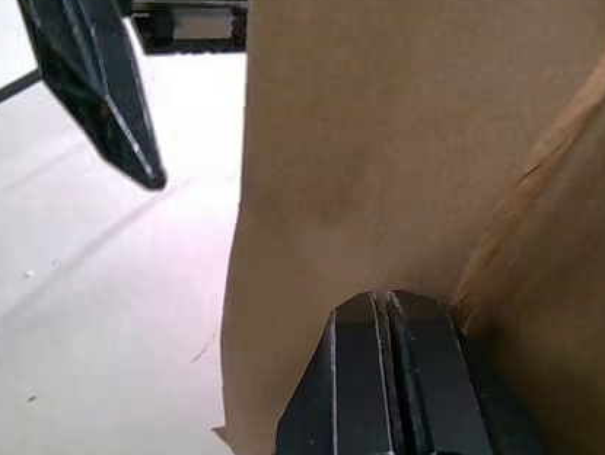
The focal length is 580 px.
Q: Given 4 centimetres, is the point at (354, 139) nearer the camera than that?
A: No
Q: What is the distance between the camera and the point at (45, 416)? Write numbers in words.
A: Twenty centimetres
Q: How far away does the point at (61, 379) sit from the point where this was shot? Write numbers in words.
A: Twenty-one centimetres
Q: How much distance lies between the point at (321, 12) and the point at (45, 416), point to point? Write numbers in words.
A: Seventeen centimetres
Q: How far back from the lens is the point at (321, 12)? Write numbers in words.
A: Nine centimetres
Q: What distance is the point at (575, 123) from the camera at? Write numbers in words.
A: Seven centimetres
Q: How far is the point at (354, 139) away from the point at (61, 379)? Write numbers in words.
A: Sixteen centimetres
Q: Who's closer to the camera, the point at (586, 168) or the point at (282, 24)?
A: The point at (586, 168)
